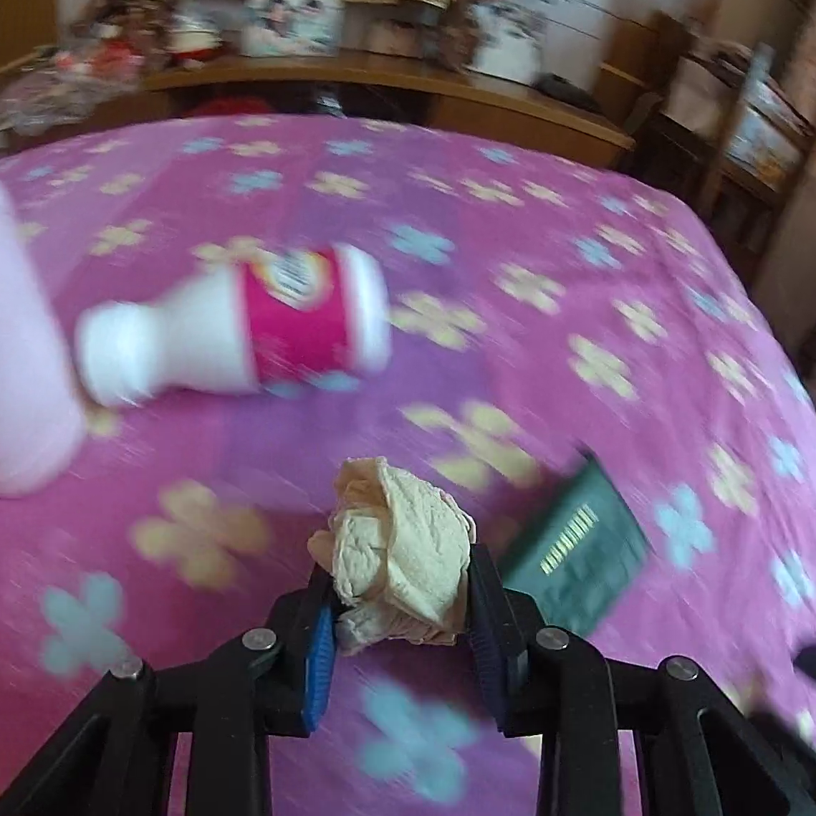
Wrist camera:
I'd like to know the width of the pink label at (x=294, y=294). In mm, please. About 31 mm.
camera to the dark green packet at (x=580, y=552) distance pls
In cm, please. About 13.2 cm.
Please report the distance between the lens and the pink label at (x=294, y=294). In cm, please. About 13.4 cm.
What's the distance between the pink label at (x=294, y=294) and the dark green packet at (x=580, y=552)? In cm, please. About 12.5 cm.
